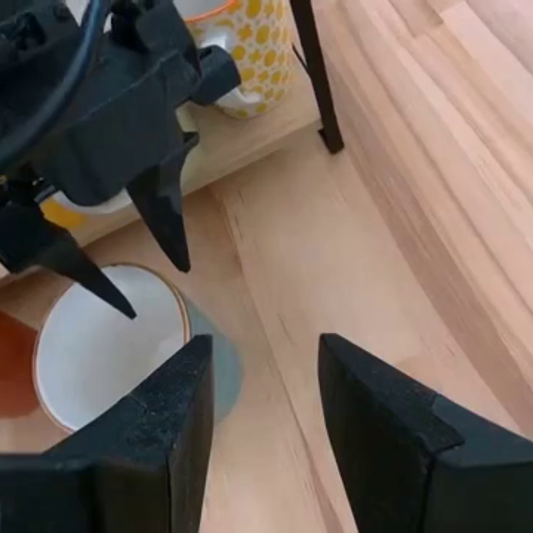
Q1. Which way is the yellow-dotted mug seen at column 240, row 27 from the fingertips, left or right, and how far (centimetres)? Return JSON. Positive means right.
A1. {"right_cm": -0.2}

Q2. Forward distance along the approach axis, fingertips to the yellow-dotted mug seen at column 240, row 27 (centimetres)? Return JSON.
A2. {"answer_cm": 21.8}

Q3. Using the camera on my hand, how far up or down is the yellow-dotted mug seen at column 240, row 27 from where I point (centimetres)? Return JSON. Positive means down.
A3. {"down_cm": -9.0}

